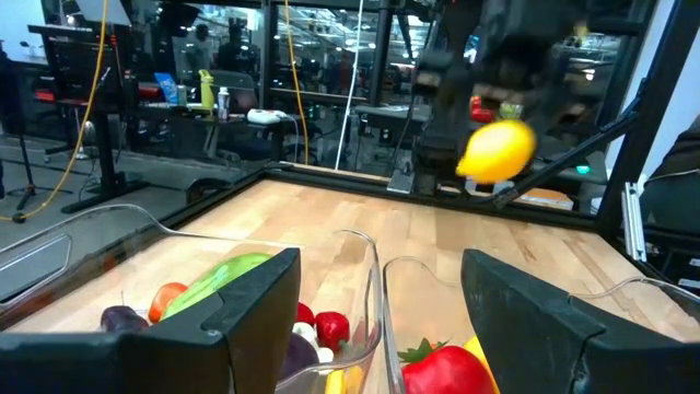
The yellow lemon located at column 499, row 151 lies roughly 27.4 centimeters from the fingertips.
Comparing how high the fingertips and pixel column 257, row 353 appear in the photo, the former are higher.
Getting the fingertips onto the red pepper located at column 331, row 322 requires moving 3.0 centimeters left, 15.8 centimeters down and 16.7 centimeters forward.
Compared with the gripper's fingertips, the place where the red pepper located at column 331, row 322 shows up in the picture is lower.
